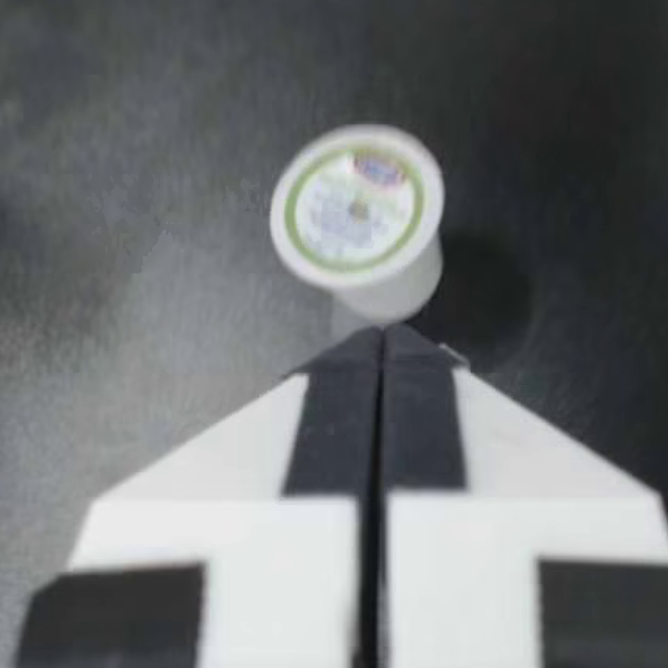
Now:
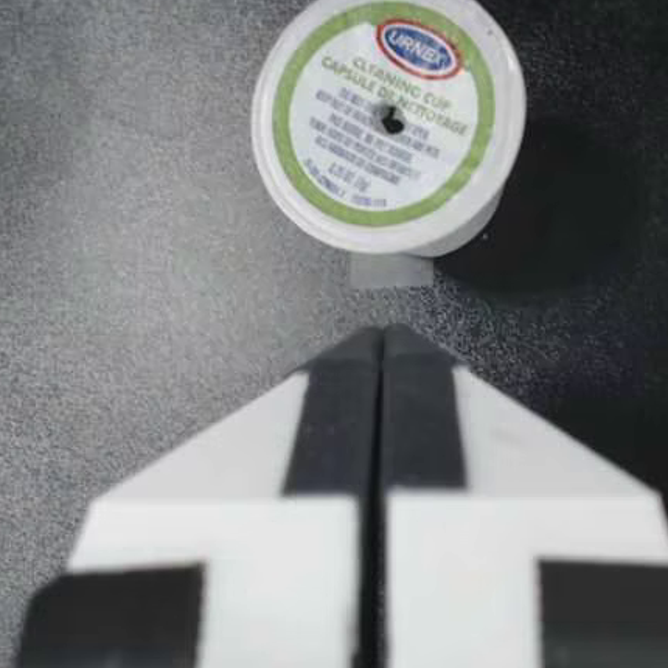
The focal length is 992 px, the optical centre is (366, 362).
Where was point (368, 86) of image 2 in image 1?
[347, 191]
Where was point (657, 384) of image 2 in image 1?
[541, 403]
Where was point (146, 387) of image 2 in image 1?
[177, 411]
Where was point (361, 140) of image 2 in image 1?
[340, 221]
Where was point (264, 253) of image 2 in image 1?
[271, 320]
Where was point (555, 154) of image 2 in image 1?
[474, 256]
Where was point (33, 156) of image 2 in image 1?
[114, 257]
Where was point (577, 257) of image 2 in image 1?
[487, 321]
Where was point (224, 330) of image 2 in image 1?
[237, 371]
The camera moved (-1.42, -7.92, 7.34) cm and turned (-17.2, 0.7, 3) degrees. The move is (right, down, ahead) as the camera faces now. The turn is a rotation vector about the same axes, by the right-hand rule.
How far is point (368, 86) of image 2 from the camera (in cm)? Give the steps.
Match in image 1: (347, 191)
Lens distortion: small
Without the rotation = (347, 191) rotated by (17.2, -0.7, -3) degrees = (314, -141)
Disparity in y = -141 - 86 = -227 px
Pixels from centre = -141 - 362 = -503 px
Depth = (focal length × move down - pixels from centre × move ahead) / disparity = (992 × (-7.92) - (-503) × 7.34) / (-227) = (-7856.64 - (-3692.02)) / (-227) = -4164.62 / (-227) = 18.3 cm
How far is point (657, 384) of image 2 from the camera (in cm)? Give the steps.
Match in image 1: (541, 403)
Lens distortion: small
Without the rotation = (541, 403) rotated by (17.2, -0.7, -3) degrees = (528, 90)
Disparity in y = 90 - 384 = -294 px
Pixels from centre = 90 - 362 = -272 px
Depth = (focal length × move down - pixels from centre × move ahead) / disparity = (992 × (-7.92) - (-272) × 7.34) / (-294) = (-7856.64 - (-1996.48)) / (-294) = -5860.16 / (-294) = 19.9 cm
